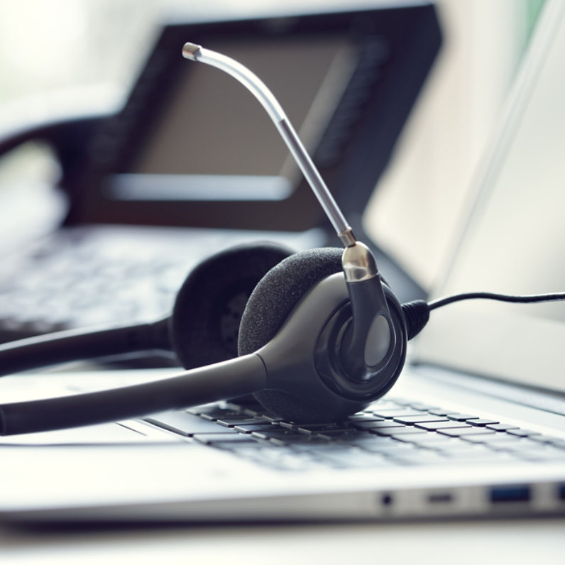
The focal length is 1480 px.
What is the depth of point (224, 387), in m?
0.478
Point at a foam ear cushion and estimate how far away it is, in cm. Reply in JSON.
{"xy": [276, 314], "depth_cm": 49.7}
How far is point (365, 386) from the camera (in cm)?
49.3
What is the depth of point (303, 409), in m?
0.494
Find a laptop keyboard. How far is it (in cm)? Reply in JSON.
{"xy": [371, 439], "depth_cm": 47.6}
